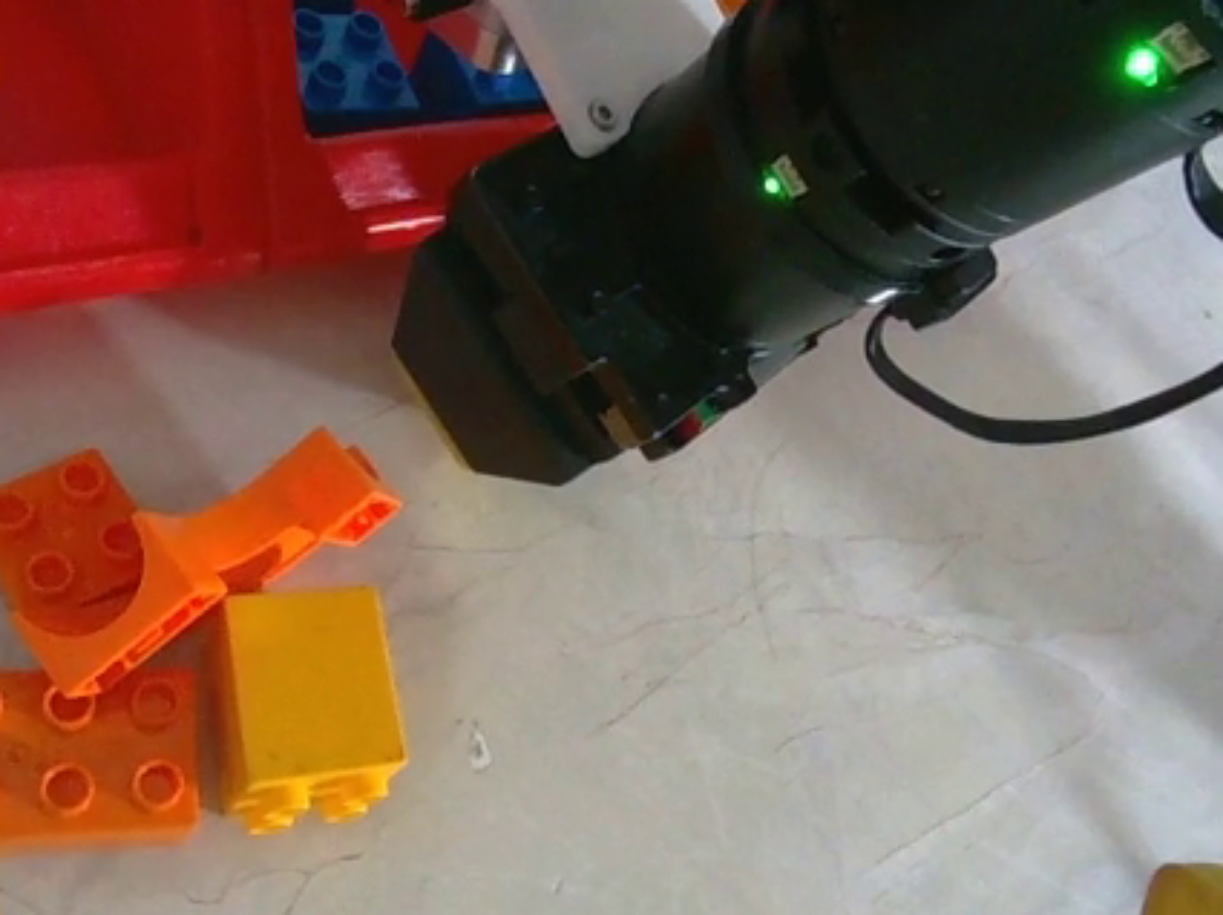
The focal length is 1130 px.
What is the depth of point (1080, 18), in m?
0.143
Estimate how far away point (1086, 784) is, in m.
0.339
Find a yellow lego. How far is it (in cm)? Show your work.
Pixel: (309, 703)
Edge pixels: (220, 716), (398, 703)
Span in pixels = √((398 − 220)² + (716 − 703)²) = 178 px
Physical span ≈ 3.5 cm
Distance = focal length × physical span / span in pixels = 1130 × 3.5 / 178 = 22.2 cm
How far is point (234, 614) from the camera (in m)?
0.223
